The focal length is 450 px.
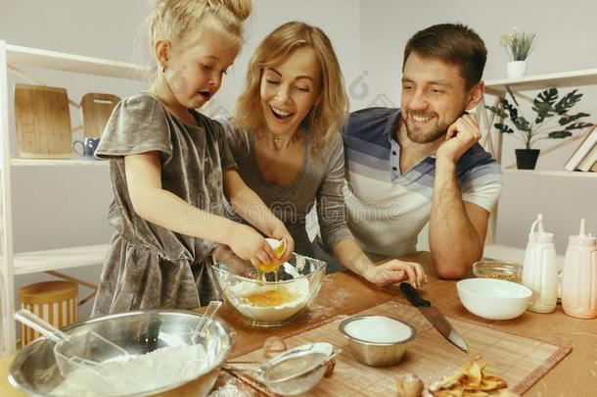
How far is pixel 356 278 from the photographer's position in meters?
1.22

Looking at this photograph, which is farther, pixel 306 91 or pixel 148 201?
pixel 306 91

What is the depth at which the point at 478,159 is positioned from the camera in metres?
1.66

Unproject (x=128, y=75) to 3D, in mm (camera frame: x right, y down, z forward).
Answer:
(-858, -618, 2250)

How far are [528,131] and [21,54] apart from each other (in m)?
2.43

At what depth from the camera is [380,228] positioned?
179cm

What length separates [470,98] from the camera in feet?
5.51

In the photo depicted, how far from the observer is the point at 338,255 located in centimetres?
141

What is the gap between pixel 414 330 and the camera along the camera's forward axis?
2.44ft

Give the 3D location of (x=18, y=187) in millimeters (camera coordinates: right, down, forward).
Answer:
(-1419, -54, 2254)

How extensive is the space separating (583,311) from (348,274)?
0.56 m

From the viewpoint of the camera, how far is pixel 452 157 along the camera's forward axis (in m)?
1.47

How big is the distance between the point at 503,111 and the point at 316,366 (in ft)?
7.58

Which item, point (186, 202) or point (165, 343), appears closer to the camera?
point (165, 343)

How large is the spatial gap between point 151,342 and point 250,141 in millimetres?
898

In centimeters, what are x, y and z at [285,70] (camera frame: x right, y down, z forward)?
(-4, -38, 131)

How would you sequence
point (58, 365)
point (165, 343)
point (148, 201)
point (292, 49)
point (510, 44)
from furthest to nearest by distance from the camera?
point (510, 44) → point (292, 49) → point (148, 201) → point (165, 343) → point (58, 365)

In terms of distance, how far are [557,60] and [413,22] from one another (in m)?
1.07

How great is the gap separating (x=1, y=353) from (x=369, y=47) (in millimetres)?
3123

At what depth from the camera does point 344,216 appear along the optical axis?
1565mm

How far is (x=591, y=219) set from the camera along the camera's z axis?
2.48 m

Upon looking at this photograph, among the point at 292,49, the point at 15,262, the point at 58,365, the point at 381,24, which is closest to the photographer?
the point at 58,365

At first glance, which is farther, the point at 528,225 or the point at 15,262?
the point at 528,225
